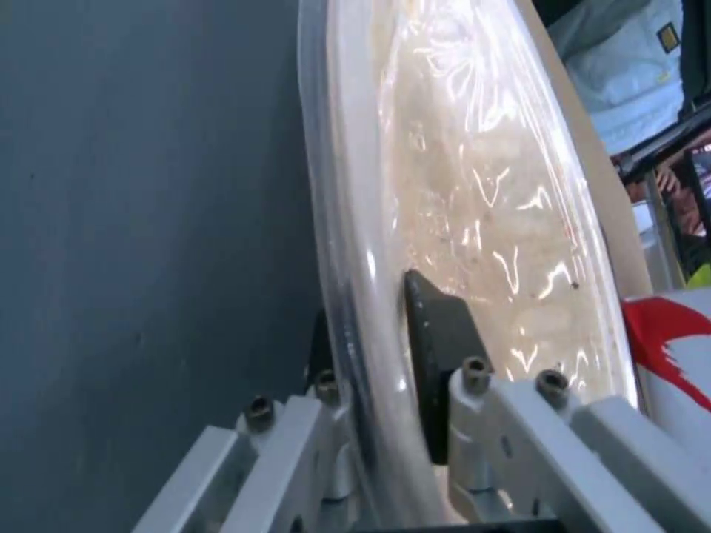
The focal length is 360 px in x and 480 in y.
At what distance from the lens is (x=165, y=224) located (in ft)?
0.36

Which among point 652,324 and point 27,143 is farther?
point 652,324

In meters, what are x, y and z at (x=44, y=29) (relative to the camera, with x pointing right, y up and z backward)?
(-0.084, 0.049, -0.096)

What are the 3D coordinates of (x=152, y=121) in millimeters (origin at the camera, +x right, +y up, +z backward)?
(-64, 35, -112)

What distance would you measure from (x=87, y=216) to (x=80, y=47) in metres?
0.04

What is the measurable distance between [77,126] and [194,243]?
3.8cm

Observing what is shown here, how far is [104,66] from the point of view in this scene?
10.5 cm

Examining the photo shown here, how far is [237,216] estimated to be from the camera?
0.416 feet

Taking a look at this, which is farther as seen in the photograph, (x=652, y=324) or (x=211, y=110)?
(x=652, y=324)

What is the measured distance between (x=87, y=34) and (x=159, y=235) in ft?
0.16

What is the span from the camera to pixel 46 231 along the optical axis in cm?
8.9

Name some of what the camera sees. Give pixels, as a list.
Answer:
- bowl (482, 206)

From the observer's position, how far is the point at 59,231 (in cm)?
9.1

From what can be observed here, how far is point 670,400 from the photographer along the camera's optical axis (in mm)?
431

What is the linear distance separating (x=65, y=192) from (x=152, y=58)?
0.144ft

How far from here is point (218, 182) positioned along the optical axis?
124mm

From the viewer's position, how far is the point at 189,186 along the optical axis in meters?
0.12
